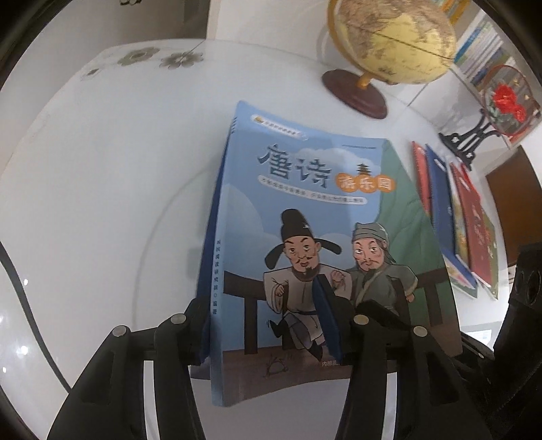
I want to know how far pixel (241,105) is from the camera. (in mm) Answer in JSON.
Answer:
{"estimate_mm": 164}
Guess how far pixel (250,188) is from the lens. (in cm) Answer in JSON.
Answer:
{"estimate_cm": 14.5}
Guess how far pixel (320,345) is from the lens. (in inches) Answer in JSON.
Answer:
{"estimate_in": 4.4}
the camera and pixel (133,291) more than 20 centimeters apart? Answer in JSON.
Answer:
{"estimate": false}
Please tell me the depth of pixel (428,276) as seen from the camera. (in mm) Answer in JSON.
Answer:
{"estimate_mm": 107}
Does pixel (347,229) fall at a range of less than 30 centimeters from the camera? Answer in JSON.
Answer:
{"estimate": true}
